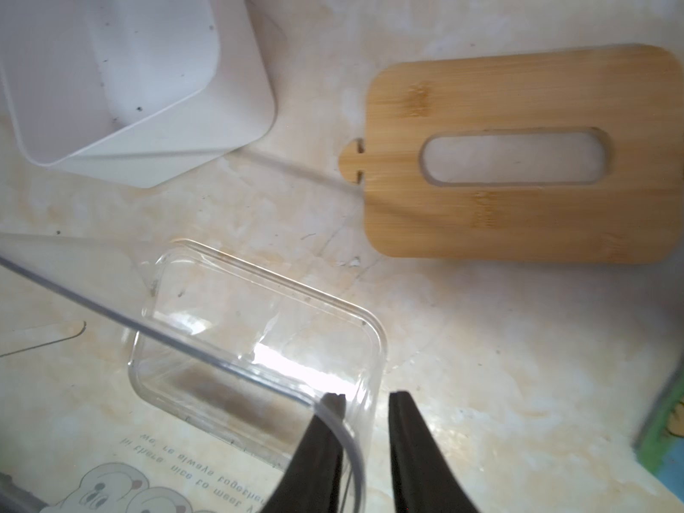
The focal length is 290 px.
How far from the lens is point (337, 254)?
0.617 ft

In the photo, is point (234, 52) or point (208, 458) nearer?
point (234, 52)

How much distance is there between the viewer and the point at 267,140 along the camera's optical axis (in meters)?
0.199

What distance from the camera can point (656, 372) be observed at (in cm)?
14.7

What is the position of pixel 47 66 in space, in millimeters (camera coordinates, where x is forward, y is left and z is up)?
(188, 178, 108)

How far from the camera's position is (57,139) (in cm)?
17.7

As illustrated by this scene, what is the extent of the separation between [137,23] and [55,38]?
0.050 metres

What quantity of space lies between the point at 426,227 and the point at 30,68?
0.808 feet

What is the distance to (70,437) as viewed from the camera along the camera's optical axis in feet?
0.771

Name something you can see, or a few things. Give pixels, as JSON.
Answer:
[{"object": "clear box", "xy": [256, 338]}]

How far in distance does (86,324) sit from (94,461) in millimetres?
95

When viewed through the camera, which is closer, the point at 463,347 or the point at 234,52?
the point at 234,52

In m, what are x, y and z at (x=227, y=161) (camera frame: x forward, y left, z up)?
(0.205, 0.078, 0.062)

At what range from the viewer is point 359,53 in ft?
0.604

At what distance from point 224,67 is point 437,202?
13.1cm

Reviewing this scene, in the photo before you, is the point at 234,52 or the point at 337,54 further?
the point at 337,54

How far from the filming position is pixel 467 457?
0.171 metres

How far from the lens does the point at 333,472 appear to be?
7.2cm
